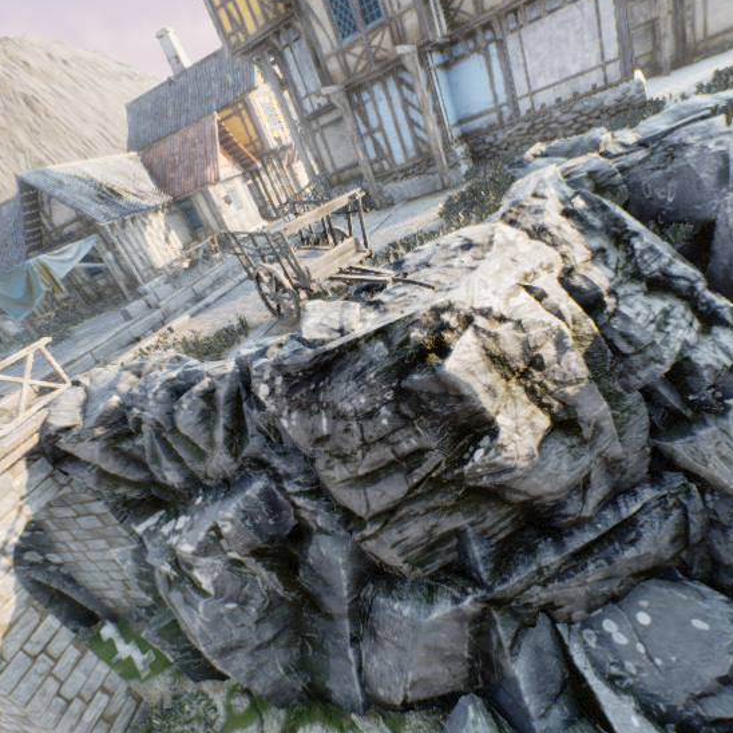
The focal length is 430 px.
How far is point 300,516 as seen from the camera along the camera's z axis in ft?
22.5

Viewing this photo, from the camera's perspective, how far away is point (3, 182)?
6688 centimetres

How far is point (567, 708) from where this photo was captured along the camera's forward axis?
727 centimetres

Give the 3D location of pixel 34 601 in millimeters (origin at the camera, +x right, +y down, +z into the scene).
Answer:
(-5855, 4119, 7513)

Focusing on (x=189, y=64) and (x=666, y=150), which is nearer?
(x=666, y=150)

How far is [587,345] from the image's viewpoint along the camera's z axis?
6.35m

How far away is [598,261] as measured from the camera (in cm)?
682

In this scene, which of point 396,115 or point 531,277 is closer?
point 531,277

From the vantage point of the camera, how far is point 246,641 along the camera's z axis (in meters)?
7.82

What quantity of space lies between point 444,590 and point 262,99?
2812 cm

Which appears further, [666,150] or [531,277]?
[666,150]

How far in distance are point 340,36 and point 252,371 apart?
40.3 feet

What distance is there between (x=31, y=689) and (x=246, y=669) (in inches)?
139

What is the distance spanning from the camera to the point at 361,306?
6.24 meters

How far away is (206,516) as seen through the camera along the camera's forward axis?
7.17 meters

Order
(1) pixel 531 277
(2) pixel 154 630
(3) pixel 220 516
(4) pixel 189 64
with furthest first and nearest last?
(4) pixel 189 64, (2) pixel 154 630, (3) pixel 220 516, (1) pixel 531 277

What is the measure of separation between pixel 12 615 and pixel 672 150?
1450cm

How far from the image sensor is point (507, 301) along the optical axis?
5764 millimetres

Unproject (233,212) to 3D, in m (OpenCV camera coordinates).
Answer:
(-7.48, -8.69, 23.45)

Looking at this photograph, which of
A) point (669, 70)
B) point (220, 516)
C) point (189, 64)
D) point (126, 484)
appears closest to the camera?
point (220, 516)

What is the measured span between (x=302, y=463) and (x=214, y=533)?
1.95 meters

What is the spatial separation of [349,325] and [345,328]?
67 mm

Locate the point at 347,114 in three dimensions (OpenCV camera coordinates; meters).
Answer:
(-0.65, -8.34, 13.80)
